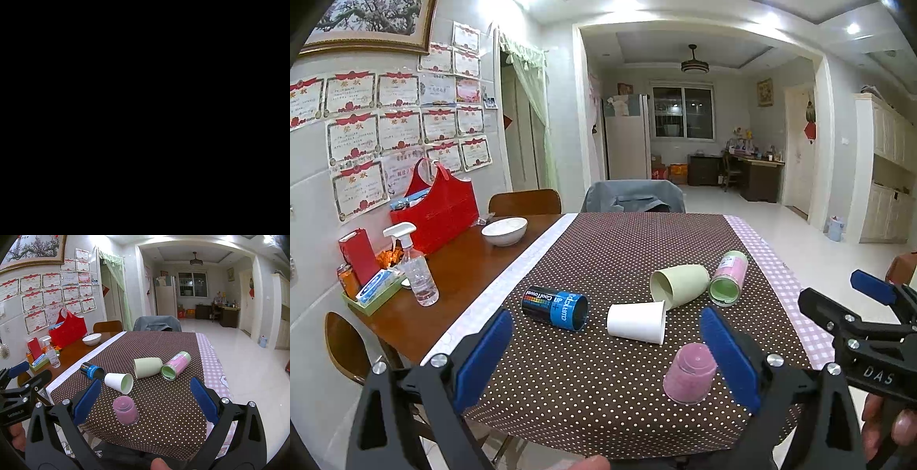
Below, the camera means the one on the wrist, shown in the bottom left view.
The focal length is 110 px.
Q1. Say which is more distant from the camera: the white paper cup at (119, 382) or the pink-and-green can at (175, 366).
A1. That's the pink-and-green can.

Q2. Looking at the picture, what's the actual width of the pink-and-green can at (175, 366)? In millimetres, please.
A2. 64 mm

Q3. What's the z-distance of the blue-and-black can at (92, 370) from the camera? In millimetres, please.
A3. 399 mm.

